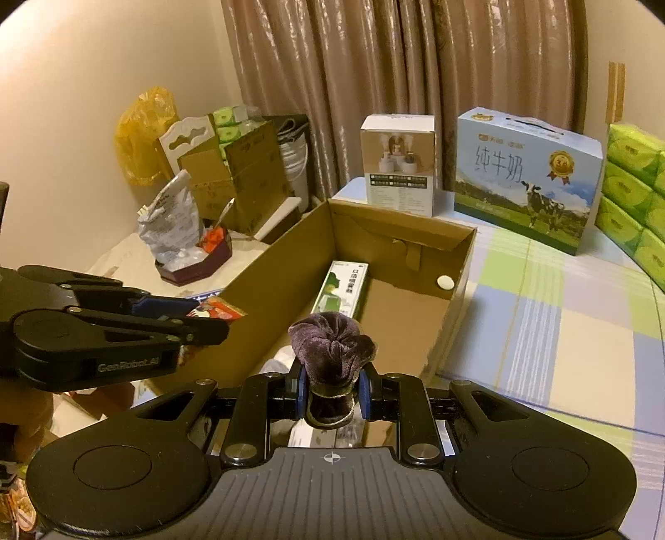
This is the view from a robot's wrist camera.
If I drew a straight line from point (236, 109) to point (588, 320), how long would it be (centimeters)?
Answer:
144.5
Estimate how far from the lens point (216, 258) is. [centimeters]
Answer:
103.8
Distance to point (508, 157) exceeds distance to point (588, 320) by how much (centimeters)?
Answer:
9.4
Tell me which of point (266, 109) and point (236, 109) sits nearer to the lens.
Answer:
point (236, 109)
